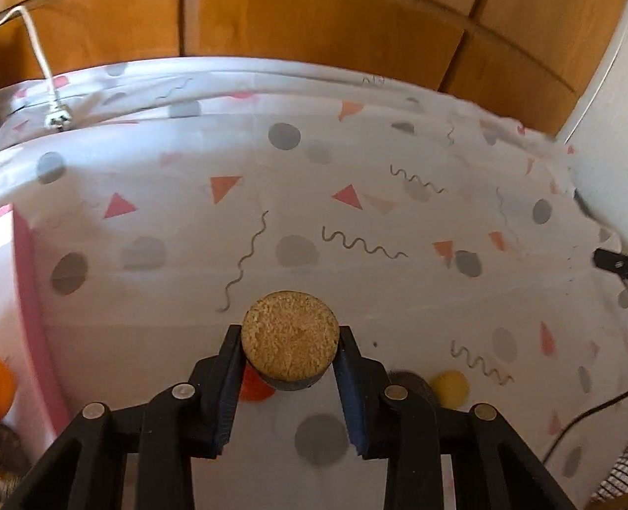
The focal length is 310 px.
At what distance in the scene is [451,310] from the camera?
208 millimetres

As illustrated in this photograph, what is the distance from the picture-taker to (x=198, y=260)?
0.181 meters

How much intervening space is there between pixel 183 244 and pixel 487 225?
28.2cm

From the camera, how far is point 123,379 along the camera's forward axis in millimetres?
128

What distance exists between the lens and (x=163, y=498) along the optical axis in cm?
3.6

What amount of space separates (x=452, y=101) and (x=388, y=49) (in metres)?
0.137

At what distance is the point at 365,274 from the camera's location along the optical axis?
0.209 m

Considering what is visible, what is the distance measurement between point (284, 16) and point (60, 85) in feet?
0.972

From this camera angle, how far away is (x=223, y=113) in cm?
24.4

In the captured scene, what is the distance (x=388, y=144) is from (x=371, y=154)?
0.094ft

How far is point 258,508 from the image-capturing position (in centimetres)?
10.9

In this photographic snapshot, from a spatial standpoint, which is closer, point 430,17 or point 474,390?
point 474,390

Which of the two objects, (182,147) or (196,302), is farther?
(182,147)

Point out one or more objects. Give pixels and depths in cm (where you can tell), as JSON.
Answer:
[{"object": "patterned tablecloth", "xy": [340, 206], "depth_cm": 24.0}, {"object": "dark fruit", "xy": [409, 384]}, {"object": "pink-rimmed box", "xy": [28, 285], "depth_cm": 12.2}, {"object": "yellow fruit", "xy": [451, 387], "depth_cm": 15.4}, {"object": "black cable", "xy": [610, 403]}, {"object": "red-orange fruit", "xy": [256, 387], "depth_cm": 13.4}]

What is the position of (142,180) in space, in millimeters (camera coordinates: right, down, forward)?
(-133, -59, 206)

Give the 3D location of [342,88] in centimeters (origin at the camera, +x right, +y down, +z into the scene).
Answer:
(3.9, -20.3, 33.1)

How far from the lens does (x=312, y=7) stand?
0.278 m

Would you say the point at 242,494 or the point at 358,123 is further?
the point at 358,123
